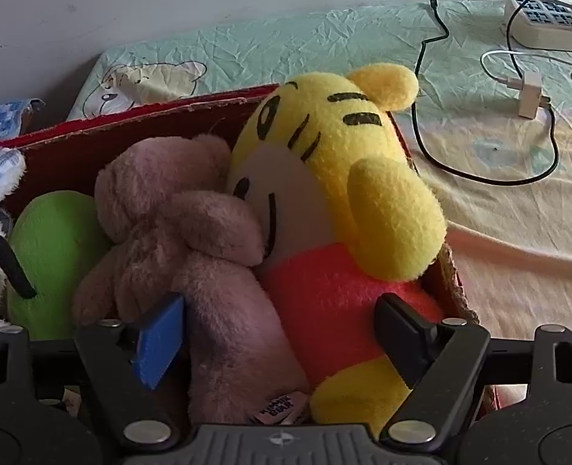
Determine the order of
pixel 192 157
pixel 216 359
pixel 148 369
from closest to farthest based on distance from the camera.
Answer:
pixel 148 369, pixel 216 359, pixel 192 157

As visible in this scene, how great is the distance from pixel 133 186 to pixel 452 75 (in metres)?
0.382

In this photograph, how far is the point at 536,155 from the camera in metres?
0.353

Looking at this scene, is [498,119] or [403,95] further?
[498,119]

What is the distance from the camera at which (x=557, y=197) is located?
322 millimetres

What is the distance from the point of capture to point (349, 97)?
0.166 meters

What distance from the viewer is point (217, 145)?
209 mm

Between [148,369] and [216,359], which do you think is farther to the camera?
[216,359]

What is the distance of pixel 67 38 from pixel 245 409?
24.25 inches

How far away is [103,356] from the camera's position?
0.080m

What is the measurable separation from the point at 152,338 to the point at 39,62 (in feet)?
2.102

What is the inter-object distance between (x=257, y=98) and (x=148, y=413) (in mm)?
193

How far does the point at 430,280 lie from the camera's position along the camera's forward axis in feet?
0.522

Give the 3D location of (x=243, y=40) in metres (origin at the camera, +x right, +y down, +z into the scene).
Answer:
(-0.054, -0.240, 0.530)

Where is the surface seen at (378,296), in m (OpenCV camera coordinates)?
(0.030, 0.022, 0.146)

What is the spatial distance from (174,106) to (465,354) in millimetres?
199

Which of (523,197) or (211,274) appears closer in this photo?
(211,274)

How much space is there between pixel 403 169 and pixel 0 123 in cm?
56.4

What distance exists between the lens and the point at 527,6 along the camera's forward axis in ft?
1.529

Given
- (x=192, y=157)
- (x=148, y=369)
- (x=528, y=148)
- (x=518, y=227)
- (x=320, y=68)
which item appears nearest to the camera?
(x=148, y=369)

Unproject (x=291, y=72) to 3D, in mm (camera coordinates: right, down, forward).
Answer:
(6, -174, 471)

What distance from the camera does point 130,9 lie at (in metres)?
0.535

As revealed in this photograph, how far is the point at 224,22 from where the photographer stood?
565 mm
